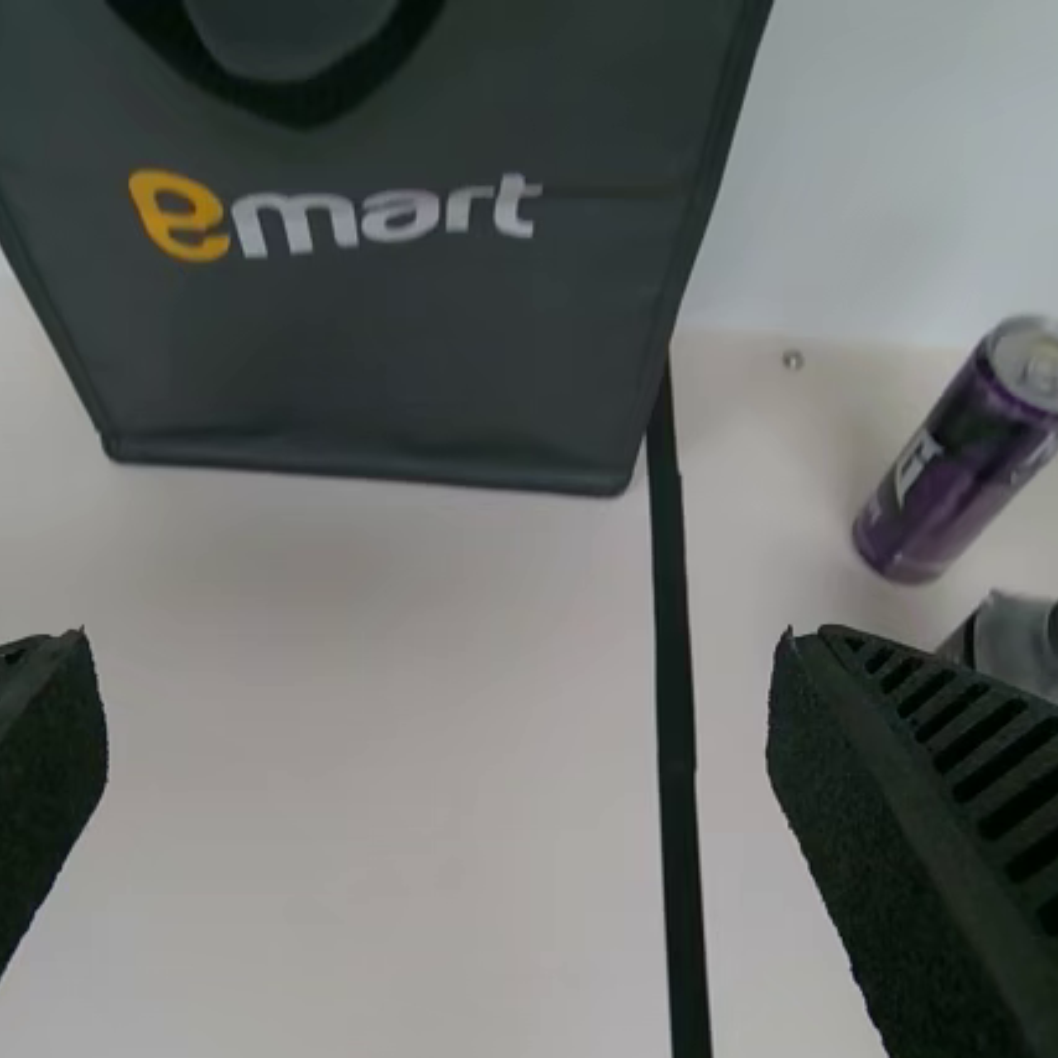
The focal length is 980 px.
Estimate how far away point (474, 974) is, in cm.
42.6
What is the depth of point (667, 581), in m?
0.528
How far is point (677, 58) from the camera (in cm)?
31.8
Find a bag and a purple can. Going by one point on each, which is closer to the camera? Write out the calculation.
Bag: at (343, 236), depth ~ 37.6 cm
Purple can: at (1036, 372), depth ~ 41.8 cm
Comparison: 37.6 < 41.8
Answer: bag
